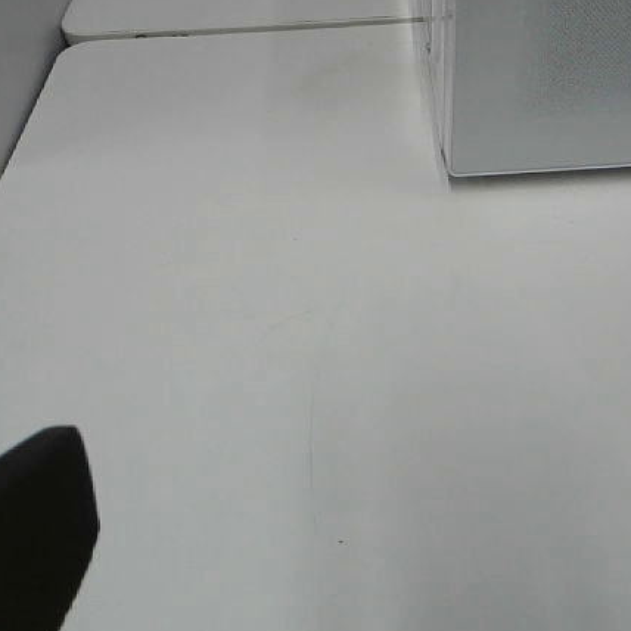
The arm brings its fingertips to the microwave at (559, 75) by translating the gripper 4.7 in right, 1.7 in up and 15.0 in forward.
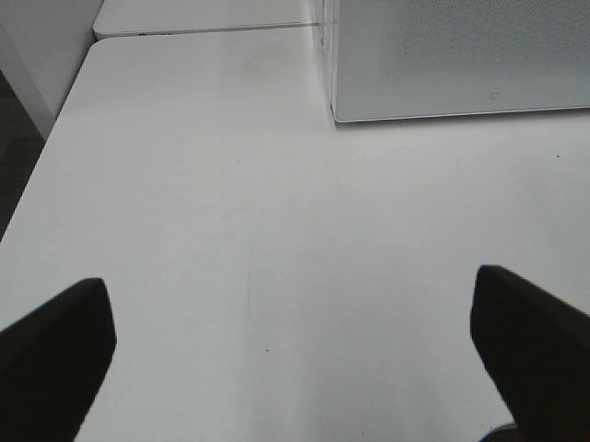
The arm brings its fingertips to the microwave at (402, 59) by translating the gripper 4.6 in right, 1.7 in up and 15.0 in forward.
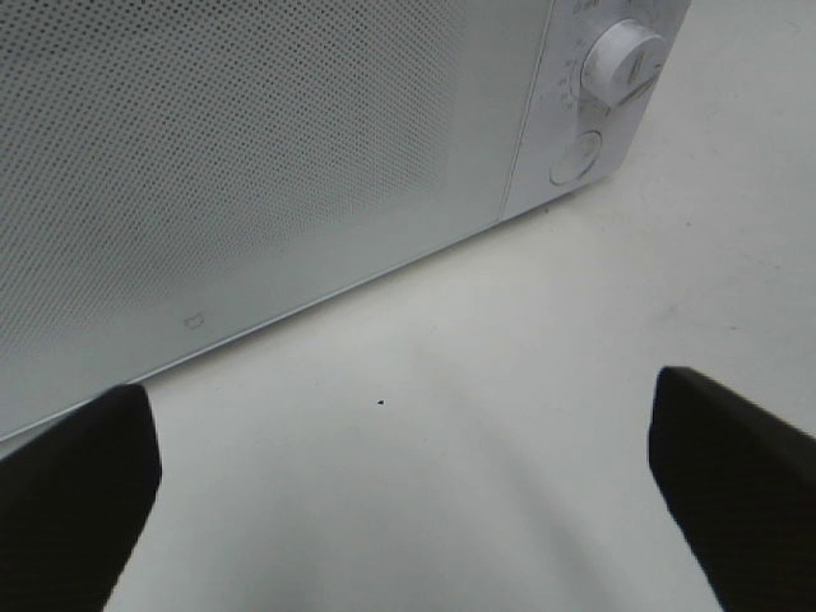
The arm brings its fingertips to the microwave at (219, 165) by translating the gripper 2.5 in left, 1.2 in up and 4.8 in forward.
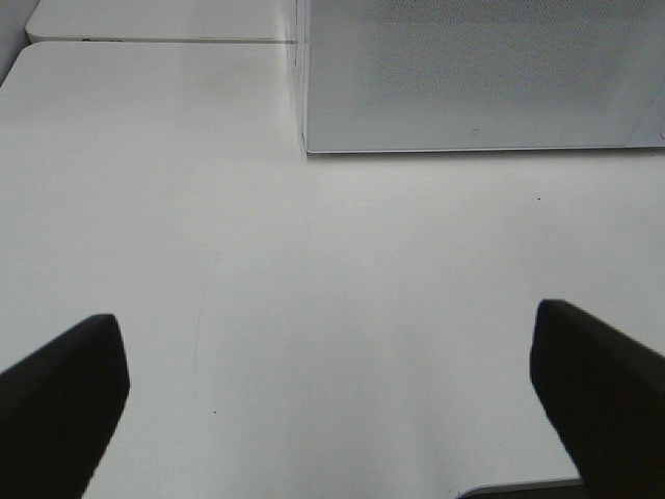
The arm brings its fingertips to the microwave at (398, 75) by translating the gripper 2.6 in right, 1.4 in up and 15.0 in forward.
